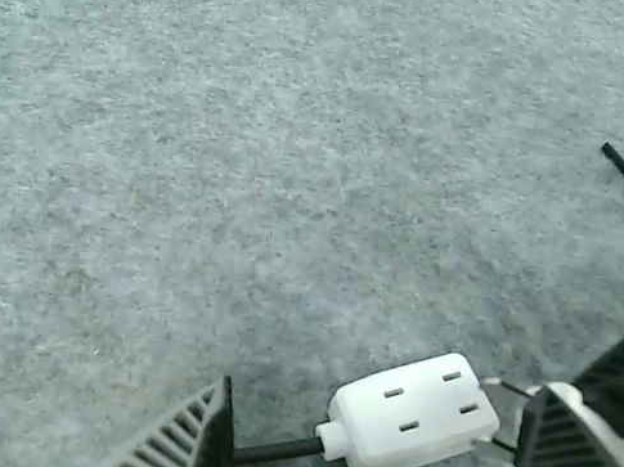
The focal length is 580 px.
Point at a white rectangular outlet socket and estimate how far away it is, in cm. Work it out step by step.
Pixel: (411, 413)
Endpoints: (323, 445), (483, 392)
Apparent size = √((483 - 323)² + (445 - 392)²) = 169 px
Actual size ≈ 4.7 cm
Depth = focal length × actual size / apparent size = 580 × 4.7 / 169 = 16.1 cm
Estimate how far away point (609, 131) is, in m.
0.24
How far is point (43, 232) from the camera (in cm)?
18.9
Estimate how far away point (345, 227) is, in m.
0.20
